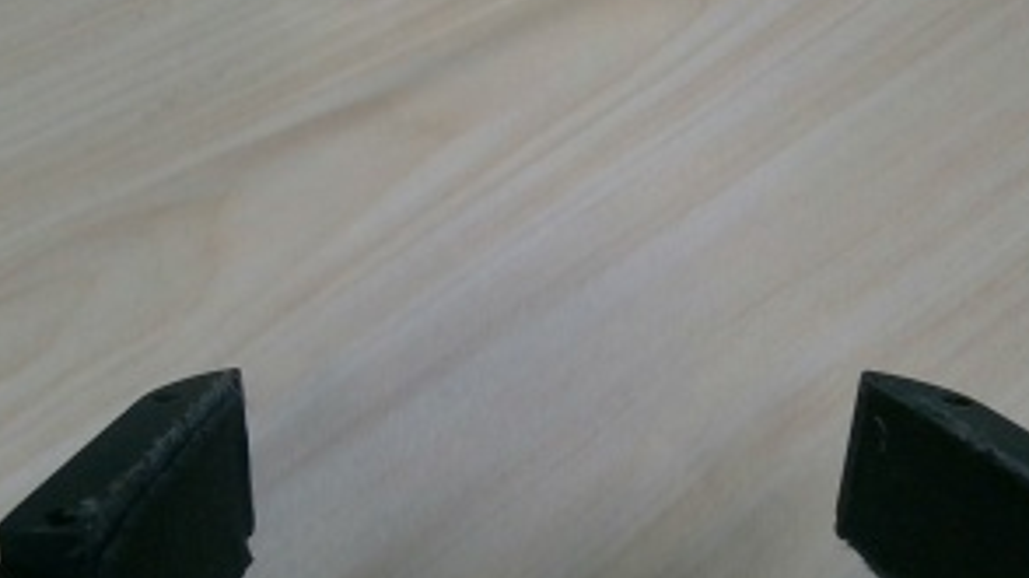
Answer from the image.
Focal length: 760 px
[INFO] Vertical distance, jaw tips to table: 2.5 centimetres
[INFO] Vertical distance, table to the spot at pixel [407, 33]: 0.0 centimetres
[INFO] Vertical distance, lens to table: 13.0 centimetres
